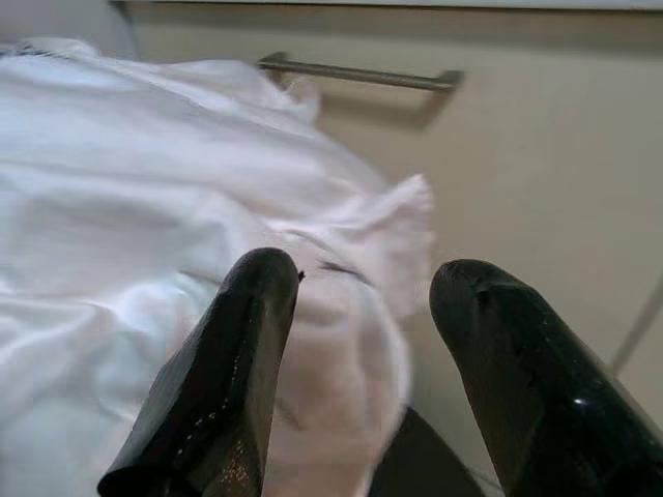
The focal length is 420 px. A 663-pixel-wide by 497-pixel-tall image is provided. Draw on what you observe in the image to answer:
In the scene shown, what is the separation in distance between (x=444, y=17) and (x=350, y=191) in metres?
0.184

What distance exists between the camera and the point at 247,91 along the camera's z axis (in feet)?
1.009

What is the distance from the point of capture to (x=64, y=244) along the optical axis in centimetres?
15.2

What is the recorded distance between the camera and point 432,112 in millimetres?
337

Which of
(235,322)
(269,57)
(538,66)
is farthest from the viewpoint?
(269,57)

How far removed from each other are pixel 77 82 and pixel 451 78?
243 millimetres

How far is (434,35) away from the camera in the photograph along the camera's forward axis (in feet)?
0.998

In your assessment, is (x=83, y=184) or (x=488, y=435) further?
(x=83, y=184)

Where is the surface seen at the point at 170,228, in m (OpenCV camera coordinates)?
(-0.057, -0.005, 0.150)

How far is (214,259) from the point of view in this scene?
153mm

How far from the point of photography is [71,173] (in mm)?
147

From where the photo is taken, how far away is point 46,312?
0.150 m

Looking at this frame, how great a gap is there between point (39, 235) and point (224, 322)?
0.392 feet

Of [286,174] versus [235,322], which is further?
[286,174]

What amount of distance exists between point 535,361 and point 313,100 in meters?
0.352

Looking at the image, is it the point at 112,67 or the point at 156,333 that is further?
the point at 112,67

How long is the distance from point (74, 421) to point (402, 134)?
12.15 inches

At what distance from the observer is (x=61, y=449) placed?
0.142 m

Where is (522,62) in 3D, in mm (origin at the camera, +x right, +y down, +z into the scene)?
(128, -121, 280)

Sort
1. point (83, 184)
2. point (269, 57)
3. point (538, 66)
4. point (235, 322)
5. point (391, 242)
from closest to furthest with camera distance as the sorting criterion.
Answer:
point (235, 322) → point (83, 184) → point (391, 242) → point (538, 66) → point (269, 57)

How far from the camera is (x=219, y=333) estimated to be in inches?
2.62

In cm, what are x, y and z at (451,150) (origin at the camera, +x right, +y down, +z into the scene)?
(9.9, -7.7, 34.6)

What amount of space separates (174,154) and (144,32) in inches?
17.54
